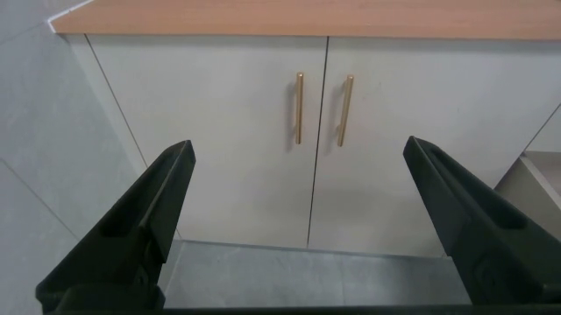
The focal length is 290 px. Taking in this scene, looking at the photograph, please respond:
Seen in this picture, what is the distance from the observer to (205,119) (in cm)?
55.3

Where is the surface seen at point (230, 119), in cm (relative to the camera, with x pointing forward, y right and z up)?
(54.7, -9.5, 8.2)

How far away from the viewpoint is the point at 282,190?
687mm

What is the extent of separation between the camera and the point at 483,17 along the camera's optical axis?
17.23 inches

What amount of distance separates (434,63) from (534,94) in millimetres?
183

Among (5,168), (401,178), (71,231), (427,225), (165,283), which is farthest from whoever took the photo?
(165,283)

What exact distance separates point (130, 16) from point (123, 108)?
0.177 m

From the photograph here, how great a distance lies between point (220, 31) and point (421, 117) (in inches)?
14.62

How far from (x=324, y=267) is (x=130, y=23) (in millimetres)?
841

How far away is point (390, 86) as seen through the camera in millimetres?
466

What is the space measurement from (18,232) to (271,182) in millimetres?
452

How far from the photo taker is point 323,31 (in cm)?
40.6

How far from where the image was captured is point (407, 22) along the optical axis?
408 mm

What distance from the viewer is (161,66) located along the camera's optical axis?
1.582 feet

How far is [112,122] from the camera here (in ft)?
1.911

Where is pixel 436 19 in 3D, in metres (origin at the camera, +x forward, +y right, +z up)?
(0.424, 0.241, 0.217)

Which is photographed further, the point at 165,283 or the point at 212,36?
the point at 165,283

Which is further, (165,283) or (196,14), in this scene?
(165,283)

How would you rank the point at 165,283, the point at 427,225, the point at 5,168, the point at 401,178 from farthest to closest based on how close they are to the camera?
the point at 165,283, the point at 427,225, the point at 401,178, the point at 5,168

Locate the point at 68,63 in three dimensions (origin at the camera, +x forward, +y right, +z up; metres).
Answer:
(0.475, -0.359, 0.169)

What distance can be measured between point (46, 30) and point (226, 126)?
0.319 metres

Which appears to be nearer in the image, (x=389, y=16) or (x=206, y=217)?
(x=389, y=16)

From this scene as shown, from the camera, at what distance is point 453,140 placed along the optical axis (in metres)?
0.534
